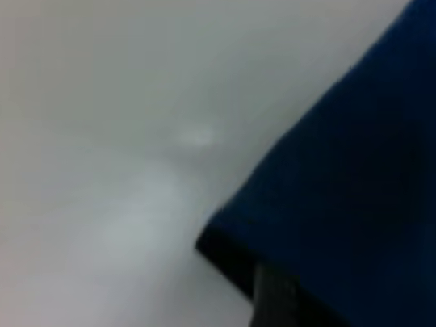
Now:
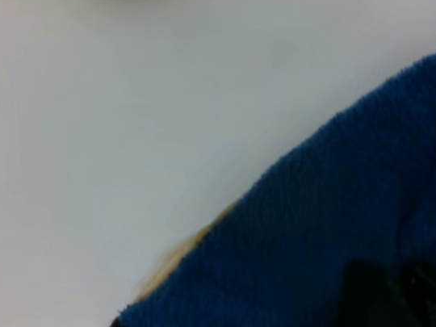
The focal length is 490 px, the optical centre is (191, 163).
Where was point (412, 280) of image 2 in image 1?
on the gripper
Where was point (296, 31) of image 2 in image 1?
out of view
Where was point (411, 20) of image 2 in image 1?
out of view
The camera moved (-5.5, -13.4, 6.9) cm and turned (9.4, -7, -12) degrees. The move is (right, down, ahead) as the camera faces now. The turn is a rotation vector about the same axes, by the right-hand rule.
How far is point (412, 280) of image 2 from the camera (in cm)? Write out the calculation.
Same point in image 1: it moves with the camera, so can't triangulate
Depth ≈ 11.9 cm
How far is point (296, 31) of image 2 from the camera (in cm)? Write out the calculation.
Same point in image 1: out of view, so can't triangulate
Depth ≈ 14.7 cm
